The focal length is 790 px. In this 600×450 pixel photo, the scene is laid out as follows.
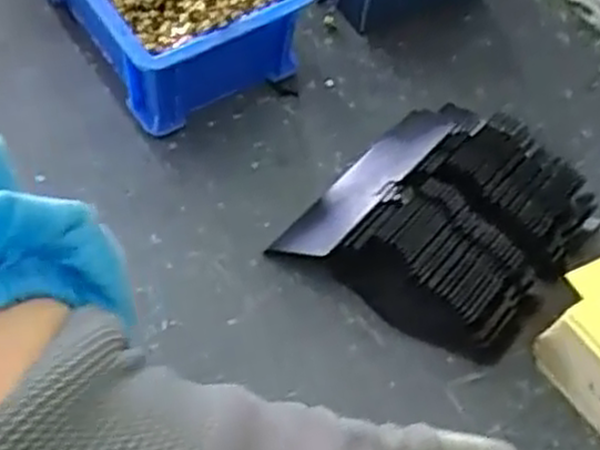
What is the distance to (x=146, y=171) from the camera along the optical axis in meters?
0.391

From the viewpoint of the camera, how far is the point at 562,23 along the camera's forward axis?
48.4 cm

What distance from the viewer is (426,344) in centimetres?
35.9

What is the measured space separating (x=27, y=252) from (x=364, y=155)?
240mm

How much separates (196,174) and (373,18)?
14.0 cm

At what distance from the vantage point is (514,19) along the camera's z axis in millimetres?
482

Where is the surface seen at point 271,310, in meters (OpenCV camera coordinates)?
(-0.014, 0.039, 0.361)

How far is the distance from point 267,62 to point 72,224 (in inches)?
9.21

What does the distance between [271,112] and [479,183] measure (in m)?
0.115

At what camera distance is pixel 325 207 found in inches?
15.02

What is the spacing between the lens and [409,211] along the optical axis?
14.08 inches

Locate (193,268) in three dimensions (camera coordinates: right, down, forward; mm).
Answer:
(-51, 21, 367)

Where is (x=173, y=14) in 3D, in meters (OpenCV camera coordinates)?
(-0.063, -0.101, 0.385)

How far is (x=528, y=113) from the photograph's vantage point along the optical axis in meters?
0.448

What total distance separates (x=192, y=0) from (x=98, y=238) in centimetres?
21.2

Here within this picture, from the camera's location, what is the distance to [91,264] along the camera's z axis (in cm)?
20.5

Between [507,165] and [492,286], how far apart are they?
6.5 centimetres

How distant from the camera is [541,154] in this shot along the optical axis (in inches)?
15.38
